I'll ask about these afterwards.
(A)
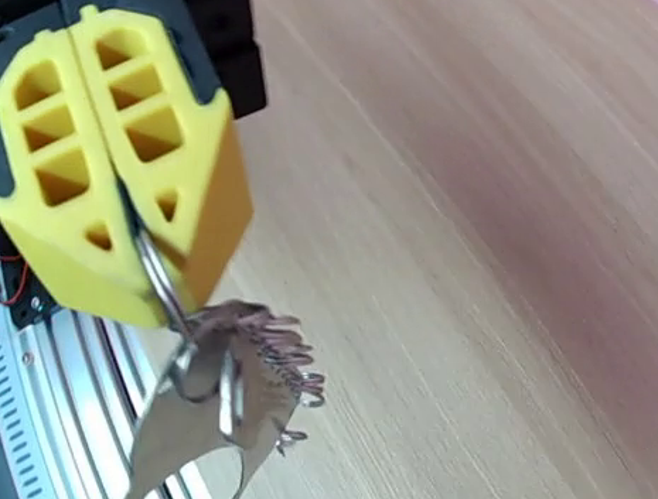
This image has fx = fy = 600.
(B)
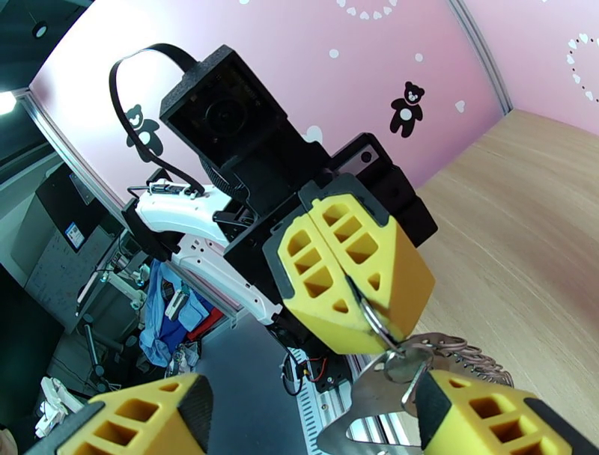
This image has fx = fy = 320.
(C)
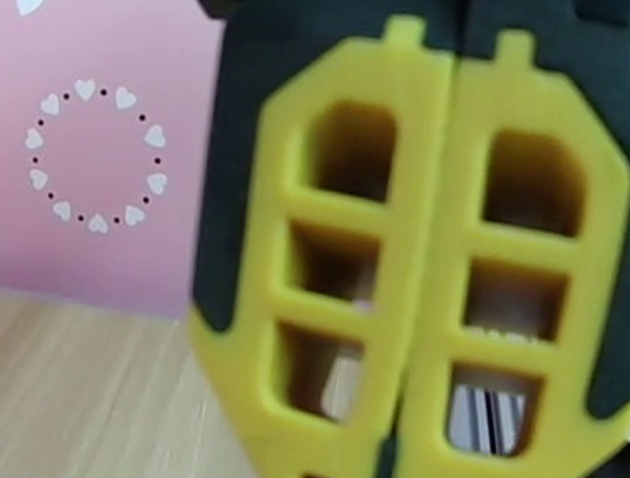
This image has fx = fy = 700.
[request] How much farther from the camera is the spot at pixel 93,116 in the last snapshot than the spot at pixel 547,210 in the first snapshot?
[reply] 0.190 m
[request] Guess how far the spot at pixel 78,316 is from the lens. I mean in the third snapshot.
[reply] 0.665 m
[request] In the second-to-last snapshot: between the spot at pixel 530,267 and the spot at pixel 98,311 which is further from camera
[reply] The spot at pixel 98,311
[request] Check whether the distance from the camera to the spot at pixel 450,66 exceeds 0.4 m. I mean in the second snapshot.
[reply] Yes
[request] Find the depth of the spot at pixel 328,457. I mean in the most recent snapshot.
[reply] 0.076 m
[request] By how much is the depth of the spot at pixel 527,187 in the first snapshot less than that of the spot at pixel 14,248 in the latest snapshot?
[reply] 0.258 m
